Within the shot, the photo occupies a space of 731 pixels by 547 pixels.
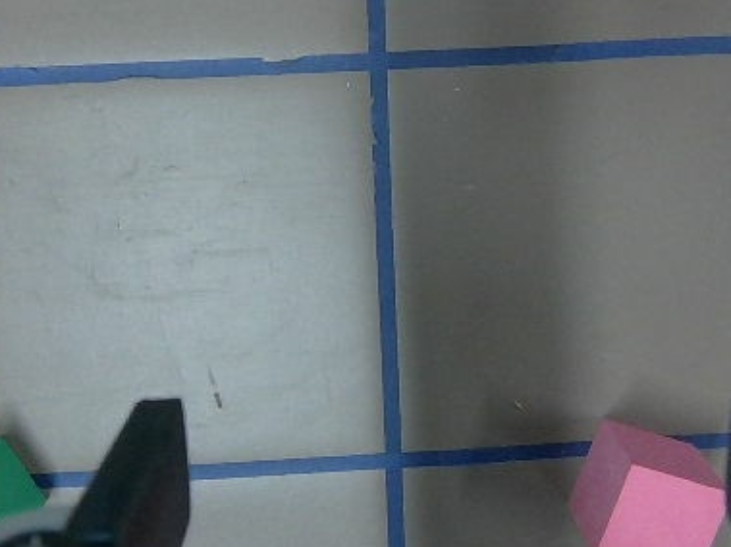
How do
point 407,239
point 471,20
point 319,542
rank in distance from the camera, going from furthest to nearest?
point 319,542 > point 407,239 > point 471,20

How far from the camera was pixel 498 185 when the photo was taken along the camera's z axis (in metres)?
0.514

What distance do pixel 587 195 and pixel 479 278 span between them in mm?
79

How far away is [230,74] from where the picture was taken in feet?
1.627

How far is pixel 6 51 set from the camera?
492mm

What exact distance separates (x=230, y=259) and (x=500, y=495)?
22.0 centimetres

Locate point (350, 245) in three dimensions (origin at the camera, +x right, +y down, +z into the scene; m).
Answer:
(-0.009, -0.016, 0.522)

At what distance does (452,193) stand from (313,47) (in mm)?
114

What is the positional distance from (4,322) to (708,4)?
440 mm

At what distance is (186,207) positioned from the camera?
516 millimetres

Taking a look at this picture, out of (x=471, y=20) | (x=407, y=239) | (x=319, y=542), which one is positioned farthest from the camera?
(x=319, y=542)

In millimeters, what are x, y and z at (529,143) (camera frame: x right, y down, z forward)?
(93, -74, 508)

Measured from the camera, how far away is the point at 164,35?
49.0 cm

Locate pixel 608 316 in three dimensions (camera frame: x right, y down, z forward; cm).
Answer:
(14.4, 2.6, 53.5)

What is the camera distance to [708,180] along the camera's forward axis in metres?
0.514

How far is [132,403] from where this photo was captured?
0.547 meters

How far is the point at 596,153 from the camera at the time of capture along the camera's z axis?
509mm

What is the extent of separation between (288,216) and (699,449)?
288 millimetres

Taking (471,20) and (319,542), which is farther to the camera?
(319,542)

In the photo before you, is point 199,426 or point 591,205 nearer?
point 591,205

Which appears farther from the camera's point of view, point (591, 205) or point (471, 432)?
point (471, 432)

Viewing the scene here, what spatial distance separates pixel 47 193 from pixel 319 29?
179mm

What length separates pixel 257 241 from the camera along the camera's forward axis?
52.1 cm
